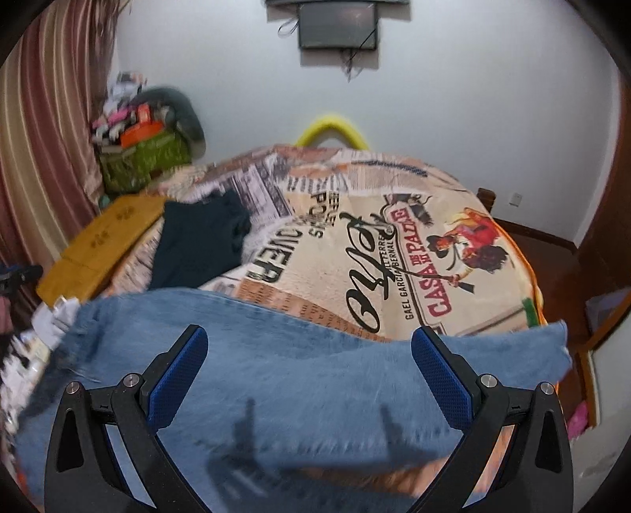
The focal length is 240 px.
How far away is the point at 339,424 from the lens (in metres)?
0.166

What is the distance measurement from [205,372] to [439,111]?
1.470 meters

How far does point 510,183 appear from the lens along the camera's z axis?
1.107 metres

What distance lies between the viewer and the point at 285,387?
193mm

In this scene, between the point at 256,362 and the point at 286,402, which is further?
the point at 256,362

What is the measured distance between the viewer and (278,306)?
284 mm

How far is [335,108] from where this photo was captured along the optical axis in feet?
3.792

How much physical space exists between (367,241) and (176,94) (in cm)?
151.4

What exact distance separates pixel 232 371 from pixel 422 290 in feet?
0.973

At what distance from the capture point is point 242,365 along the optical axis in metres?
0.224

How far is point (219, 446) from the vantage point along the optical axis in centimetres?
15.1

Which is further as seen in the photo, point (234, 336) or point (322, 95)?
point (322, 95)

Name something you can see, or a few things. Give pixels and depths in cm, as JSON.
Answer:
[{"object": "pants", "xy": [300, 379], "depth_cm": 20.1}, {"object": "printed bedspread", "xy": [394, 245], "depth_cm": 41.5}]

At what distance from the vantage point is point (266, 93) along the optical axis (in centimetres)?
115.8

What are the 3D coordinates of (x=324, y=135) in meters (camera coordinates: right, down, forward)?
(0.090, -0.724, 1.261)

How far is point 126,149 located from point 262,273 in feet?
4.745

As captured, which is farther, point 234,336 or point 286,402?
point 234,336

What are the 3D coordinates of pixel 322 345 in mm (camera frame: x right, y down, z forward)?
(15, 93, 261)
